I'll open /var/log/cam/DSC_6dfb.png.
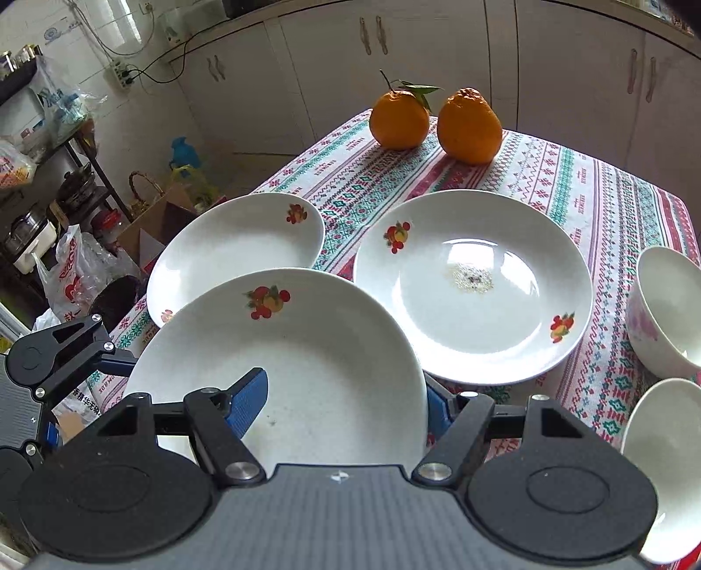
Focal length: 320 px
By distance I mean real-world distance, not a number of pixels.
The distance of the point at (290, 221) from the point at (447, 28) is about 86.9cm.
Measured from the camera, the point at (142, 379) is 15.8cm away.
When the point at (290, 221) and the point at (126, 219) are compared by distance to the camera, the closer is the point at (290, 221).
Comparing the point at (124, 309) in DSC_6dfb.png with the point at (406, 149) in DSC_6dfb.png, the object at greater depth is the point at (124, 309) in DSC_6dfb.png.
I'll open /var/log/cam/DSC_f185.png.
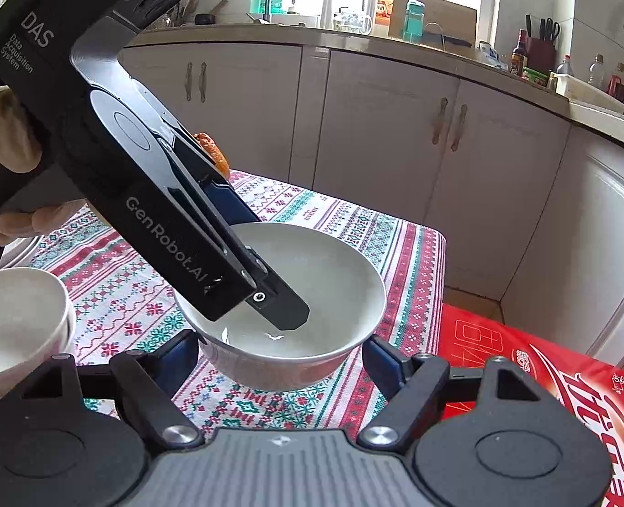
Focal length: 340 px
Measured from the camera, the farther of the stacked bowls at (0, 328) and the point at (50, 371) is the stacked bowls at (0, 328).
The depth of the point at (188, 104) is 107.4cm.
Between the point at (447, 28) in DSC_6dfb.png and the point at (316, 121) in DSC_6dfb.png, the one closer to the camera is the point at (447, 28) in DSC_6dfb.png.
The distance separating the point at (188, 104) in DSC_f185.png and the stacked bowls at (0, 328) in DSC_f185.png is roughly 109.6cm.
